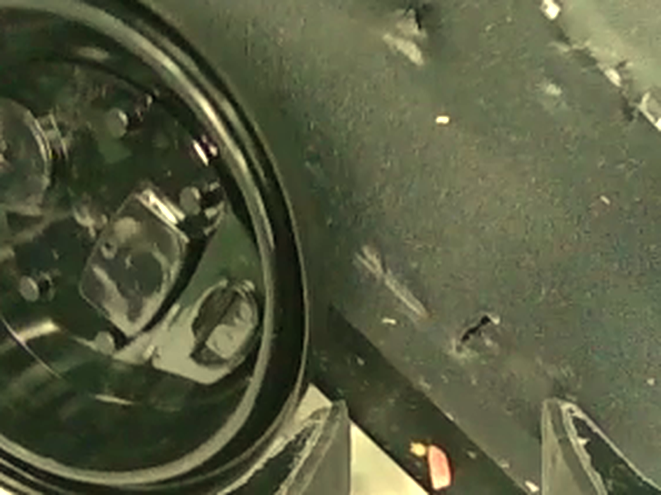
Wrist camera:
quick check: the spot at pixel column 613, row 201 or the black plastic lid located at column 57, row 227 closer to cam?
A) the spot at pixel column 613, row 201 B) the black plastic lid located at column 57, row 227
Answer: A) the spot at pixel column 613, row 201
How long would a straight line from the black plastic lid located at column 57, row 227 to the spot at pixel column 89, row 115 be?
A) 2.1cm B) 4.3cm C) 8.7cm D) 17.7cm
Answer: A) 2.1cm
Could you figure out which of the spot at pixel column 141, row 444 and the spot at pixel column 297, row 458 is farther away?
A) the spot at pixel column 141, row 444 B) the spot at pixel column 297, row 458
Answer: A) the spot at pixel column 141, row 444
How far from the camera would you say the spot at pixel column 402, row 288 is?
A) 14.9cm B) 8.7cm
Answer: A) 14.9cm
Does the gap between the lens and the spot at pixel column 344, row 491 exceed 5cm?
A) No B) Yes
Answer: B) Yes
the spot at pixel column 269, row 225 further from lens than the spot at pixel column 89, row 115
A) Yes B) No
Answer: B) No
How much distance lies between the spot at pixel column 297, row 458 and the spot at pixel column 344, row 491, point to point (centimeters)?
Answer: 1.7cm
